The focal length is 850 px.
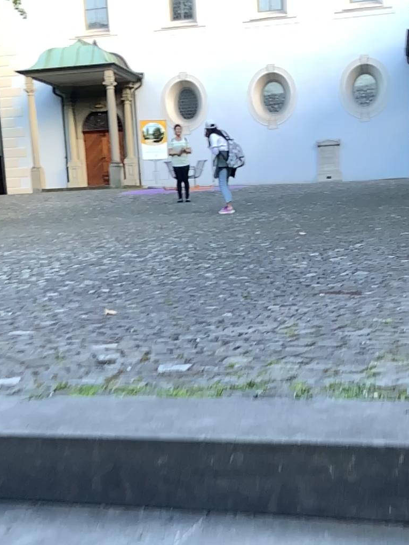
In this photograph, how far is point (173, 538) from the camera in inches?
57.2

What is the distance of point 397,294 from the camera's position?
12.8 feet

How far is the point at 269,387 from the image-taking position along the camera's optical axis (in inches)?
83.2

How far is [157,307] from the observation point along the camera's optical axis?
4.02 meters

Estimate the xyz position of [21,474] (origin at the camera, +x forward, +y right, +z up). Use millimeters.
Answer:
(1689, -370, -408)

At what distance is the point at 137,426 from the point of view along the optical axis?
1.72 m

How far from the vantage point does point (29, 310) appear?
418 centimetres

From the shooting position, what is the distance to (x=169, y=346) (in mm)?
2980

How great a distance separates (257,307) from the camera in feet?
12.6

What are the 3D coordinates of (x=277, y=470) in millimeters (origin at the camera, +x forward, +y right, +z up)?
(1499, 131, -356)

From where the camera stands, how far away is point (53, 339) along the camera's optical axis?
132 inches
